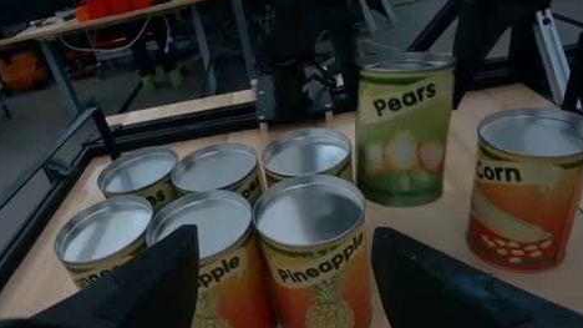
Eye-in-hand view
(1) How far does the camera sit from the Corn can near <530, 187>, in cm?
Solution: I'd estimate 25.4 cm.
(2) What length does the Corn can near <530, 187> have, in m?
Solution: About 0.116 m, I think.
